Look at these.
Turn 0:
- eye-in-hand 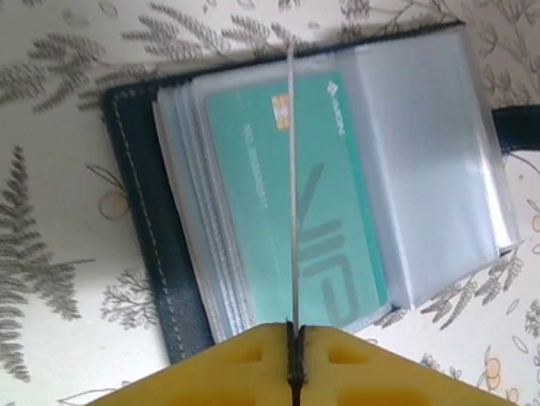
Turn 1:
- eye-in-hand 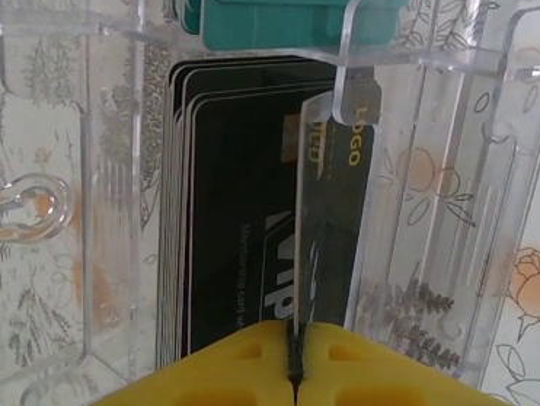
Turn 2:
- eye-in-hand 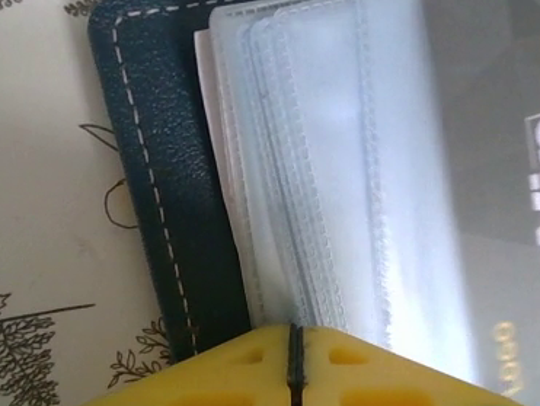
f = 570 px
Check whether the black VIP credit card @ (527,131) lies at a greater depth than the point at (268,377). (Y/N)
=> Y
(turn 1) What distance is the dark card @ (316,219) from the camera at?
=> 4.0 in
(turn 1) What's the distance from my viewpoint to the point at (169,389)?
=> 2.9 in
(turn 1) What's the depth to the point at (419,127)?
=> 6.3 in
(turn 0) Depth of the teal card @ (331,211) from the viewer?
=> 7.6 in
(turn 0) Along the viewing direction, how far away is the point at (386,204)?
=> 8.1 in
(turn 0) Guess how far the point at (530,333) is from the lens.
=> 10.7 in
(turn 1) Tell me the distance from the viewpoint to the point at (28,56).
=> 11.1 in
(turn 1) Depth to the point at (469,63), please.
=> 5.7 in
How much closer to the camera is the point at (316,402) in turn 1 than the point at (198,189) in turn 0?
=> 3.9 in
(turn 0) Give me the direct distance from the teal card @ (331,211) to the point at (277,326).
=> 4.2 in
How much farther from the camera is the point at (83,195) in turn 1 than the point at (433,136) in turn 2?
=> 7.3 in
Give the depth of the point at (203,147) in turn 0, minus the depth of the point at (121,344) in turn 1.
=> -5.0 in
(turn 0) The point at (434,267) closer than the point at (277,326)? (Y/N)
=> N
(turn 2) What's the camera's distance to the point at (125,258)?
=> 3.5 in
